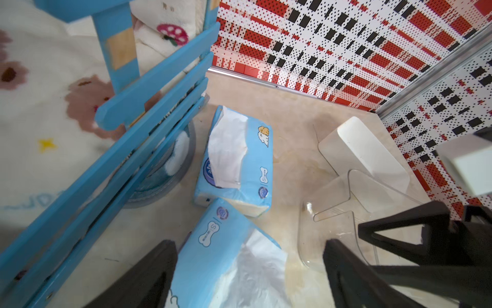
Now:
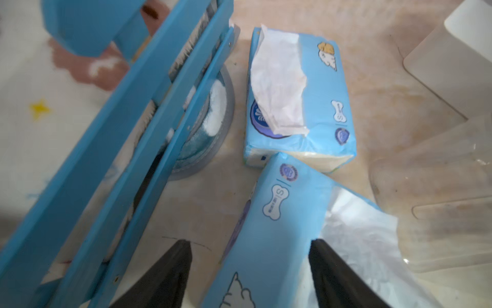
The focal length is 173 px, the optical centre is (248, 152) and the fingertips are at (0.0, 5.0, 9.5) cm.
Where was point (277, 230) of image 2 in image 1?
[206, 253]
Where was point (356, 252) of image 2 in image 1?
[253, 271]
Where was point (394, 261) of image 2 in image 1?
[279, 281]
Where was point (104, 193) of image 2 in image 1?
[78, 213]
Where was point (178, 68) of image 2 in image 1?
[157, 125]
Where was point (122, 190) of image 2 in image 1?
[90, 211]
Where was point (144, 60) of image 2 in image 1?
[137, 127]
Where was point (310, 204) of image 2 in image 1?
[232, 237]
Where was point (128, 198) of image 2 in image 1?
[90, 219]
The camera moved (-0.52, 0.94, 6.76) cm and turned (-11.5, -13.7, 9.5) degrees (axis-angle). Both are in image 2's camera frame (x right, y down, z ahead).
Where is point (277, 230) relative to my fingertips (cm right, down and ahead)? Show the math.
In image 1: (206, 253)
Lens distortion: small, but non-square pixels can throw off triangulation
Estimated depth ~ 11.6 cm
Right of the camera ~ 1.9 cm
Down from the camera ~ 4.9 cm
Offset = (right, down, depth) - fingertips = (1.9, 4.9, 11.6) - (0.0, 5.0, 9.5) = (1.9, -0.1, 2.1) cm
Between the fingers? no
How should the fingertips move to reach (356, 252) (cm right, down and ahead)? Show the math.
In image 1: (253, 271)
Lens distortion: small
With the camera's turn undone = (253, 271) rotated by (11.5, 13.7, -9.5) degrees = (309, 224)
Disparity in x = 309 - 356 = -47 px
Pixels from centre = 309 - 248 = 61 px
Depth = (focal length * move right - pixels from centre * move ahead) / disparity = (173 * (-0.52) - 61 * 6.76) / (-47) = (-89.96 - 412.36) / (-47) = -502.32 / (-47) = 10.7 cm
Right of the camera ~ 6.6 cm
Down from the camera ~ 5.8 cm
Offset = (right, down, depth) - fingertips = (6.6, 5.8, 10.7) - (0.0, 5.0, 9.5) = (6.6, 0.8, 1.2) cm
Between the fingers? no
